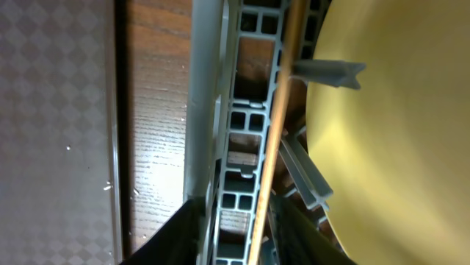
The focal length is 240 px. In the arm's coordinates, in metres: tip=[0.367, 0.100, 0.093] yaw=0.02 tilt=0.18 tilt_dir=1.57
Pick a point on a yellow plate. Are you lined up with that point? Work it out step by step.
Yellow plate: pixel (392, 29)
Going straight down, the gripper lands at: (232, 143)
Gap right in the picture ≈ 0.101 m
Gap up in the picture ≈ 0.083 m
Picture right, in the arm's axes = (cos(yaw), sin(yaw)) = (cos(0.02), sin(0.02)) = (1.000, 0.020)
Picture up, in the arm's axes = (-sin(yaw), cos(yaw)) = (-0.020, 1.000)
Move = gap right * picture right + gap up * picture up = 0.101 * (1.000, 0.020) + 0.083 * (-0.020, 1.000) = (0.099, 0.085) m
New position = tip + move = (0.367, 0.100) + (0.099, 0.085) = (0.466, 0.185) m
Distance to move = sqrt(0.099^2 + 0.085^2) = 0.130 m
Lined up (within 0.02 m)? 0.130 >= 0.02, so no
